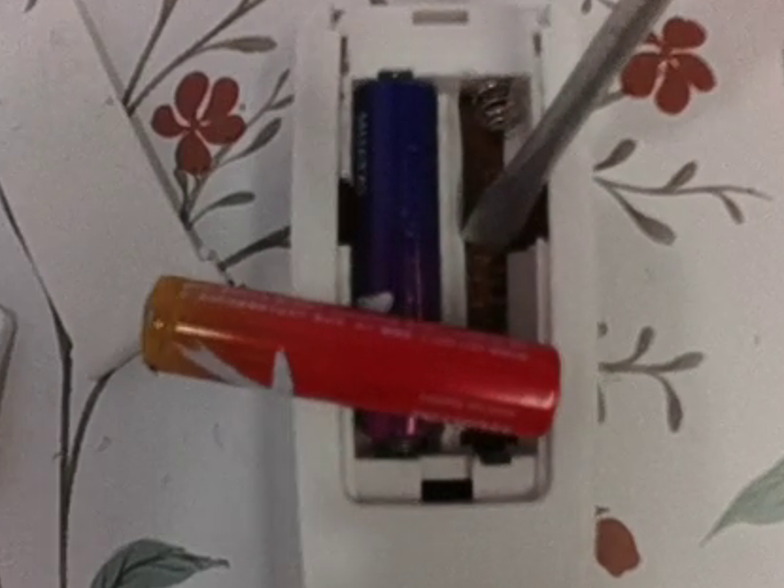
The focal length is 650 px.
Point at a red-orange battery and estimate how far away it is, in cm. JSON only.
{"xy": [352, 358], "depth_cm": 6.2}
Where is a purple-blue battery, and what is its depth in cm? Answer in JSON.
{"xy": [393, 248], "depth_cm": 7.2}
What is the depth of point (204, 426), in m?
0.091
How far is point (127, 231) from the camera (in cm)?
8.6
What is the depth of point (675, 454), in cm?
9.6
